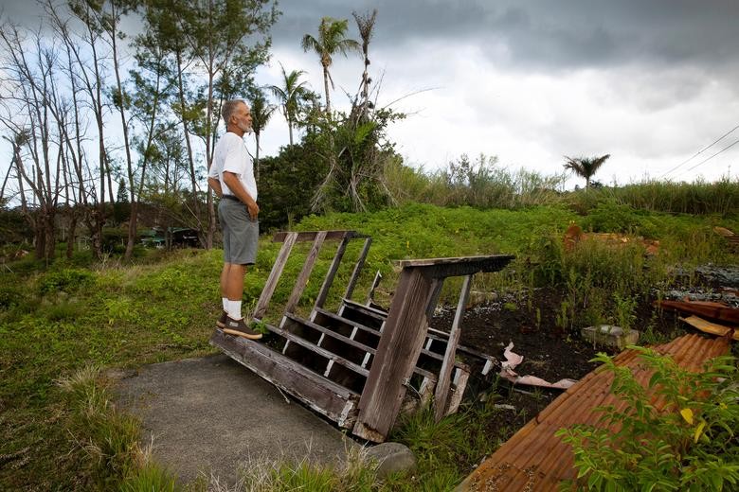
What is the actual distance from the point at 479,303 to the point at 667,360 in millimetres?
3768

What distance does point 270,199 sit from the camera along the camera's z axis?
60.2ft

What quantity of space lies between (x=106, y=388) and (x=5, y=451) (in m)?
0.70

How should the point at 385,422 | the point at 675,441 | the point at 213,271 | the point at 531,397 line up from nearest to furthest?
the point at 675,441 < the point at 385,422 < the point at 531,397 < the point at 213,271

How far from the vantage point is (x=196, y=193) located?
80.9ft

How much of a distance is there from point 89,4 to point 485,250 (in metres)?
22.0

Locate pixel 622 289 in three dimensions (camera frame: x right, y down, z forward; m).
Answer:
(2.87, 0.49, 5.22)

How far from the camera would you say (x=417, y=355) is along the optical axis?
3.04 meters

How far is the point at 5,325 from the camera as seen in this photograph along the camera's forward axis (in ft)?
17.1

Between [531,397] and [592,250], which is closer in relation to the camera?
[531,397]

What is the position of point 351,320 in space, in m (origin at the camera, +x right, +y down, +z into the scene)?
(-0.18, 0.75, 4.66)

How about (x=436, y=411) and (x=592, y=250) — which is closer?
(x=436, y=411)

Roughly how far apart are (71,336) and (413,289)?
13.4 feet

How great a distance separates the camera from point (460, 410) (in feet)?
11.2

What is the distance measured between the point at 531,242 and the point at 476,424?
3680 millimetres

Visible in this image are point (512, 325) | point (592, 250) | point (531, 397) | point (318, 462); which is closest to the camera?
point (318, 462)

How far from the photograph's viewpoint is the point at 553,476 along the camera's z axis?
2.23 m

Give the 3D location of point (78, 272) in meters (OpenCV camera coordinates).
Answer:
(-4.72, 0.42, 7.48)

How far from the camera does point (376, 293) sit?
6.73 metres

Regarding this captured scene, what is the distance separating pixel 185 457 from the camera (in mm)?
2600

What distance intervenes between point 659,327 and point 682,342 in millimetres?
650

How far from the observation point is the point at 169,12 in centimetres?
2319

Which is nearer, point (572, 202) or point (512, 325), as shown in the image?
point (512, 325)
